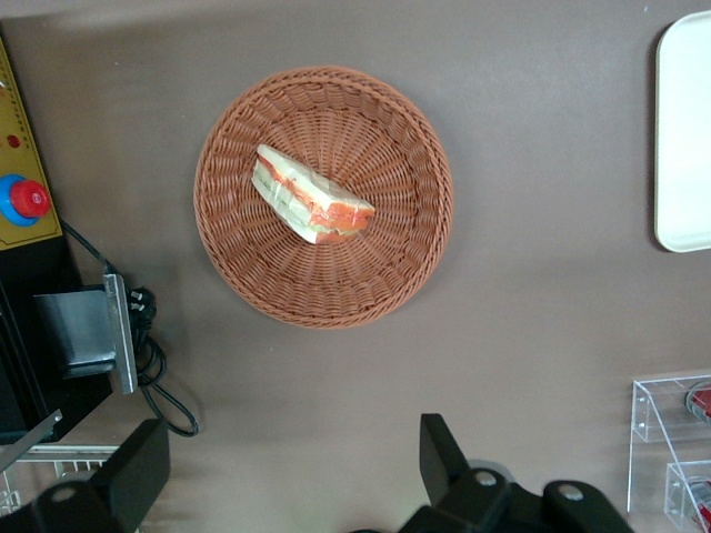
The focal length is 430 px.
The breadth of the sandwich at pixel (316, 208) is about 0.06 m.
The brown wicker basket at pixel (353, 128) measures 0.29 m across.
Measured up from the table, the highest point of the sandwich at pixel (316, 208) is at 0.12 m.
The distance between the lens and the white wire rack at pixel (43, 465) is 0.67 m.
